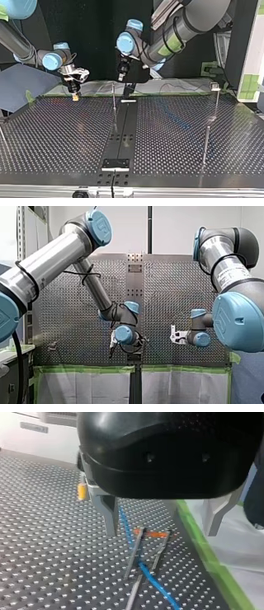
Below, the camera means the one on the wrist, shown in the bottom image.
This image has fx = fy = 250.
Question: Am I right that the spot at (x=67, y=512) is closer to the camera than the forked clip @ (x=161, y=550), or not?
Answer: no

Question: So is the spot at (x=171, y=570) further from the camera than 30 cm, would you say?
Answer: yes

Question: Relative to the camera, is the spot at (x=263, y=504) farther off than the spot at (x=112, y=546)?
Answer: yes

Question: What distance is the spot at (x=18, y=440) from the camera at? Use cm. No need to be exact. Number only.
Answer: 121

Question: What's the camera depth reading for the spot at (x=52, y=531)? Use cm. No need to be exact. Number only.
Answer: 47

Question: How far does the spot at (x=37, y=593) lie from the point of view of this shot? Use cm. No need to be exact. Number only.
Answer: 34

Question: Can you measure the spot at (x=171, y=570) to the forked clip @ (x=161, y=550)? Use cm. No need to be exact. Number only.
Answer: 24

